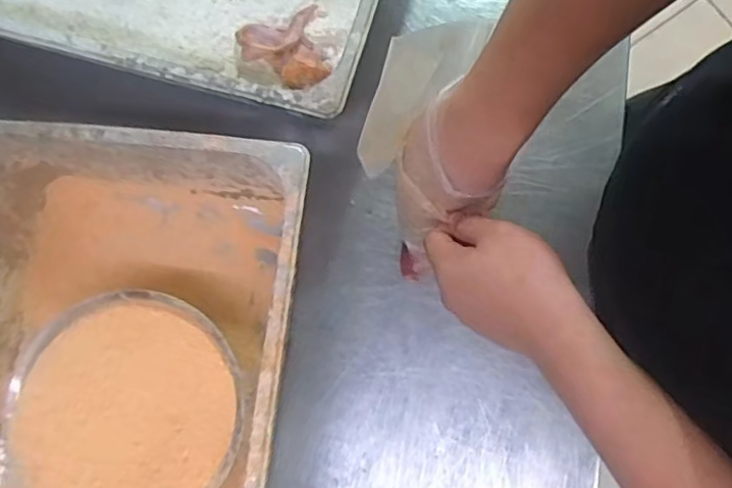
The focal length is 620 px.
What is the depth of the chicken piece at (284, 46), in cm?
67.8
